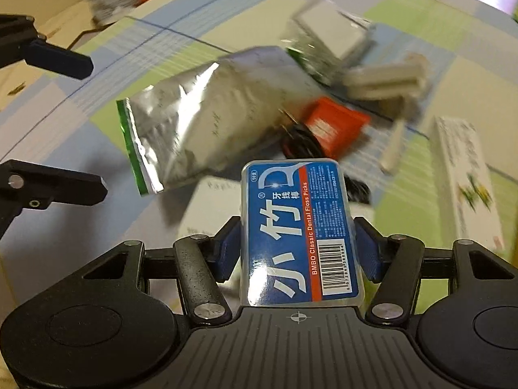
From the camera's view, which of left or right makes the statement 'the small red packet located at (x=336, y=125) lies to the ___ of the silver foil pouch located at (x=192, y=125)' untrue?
left
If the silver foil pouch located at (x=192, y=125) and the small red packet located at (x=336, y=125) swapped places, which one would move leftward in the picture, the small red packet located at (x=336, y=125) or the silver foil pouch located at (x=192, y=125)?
the small red packet
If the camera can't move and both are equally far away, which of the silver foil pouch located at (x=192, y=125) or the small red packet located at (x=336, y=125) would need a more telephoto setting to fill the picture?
the small red packet
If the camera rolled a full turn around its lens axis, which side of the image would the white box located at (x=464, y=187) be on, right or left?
right
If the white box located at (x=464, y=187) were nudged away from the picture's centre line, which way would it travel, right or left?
right
